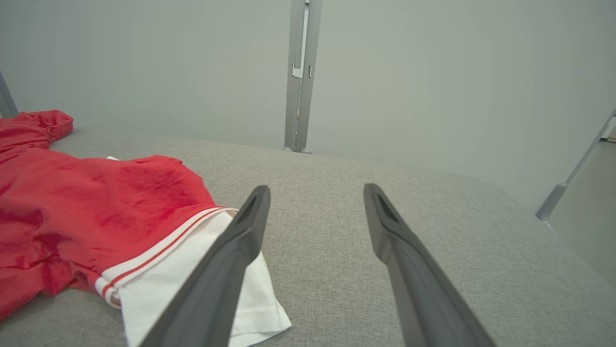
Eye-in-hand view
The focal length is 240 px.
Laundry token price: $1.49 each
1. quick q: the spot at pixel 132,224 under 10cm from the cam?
No.
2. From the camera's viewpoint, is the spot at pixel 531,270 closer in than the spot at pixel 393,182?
Yes.
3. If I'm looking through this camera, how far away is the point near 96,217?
Depth: 21.3cm.
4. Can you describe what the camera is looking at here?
The view shows a flat grey surface with pale, plain panels and metal posts around it. Red and white fabric lies crumpled on the left. Two dark gripper fingers reach in from the bottom of the picture.
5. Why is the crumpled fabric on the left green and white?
It isn't green; the fabric is red and white.
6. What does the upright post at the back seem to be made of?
Metal, possibly aluminium
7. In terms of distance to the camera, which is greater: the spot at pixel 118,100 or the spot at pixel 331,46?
Looks like the spot at pixel 118,100.
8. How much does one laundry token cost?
$1.49
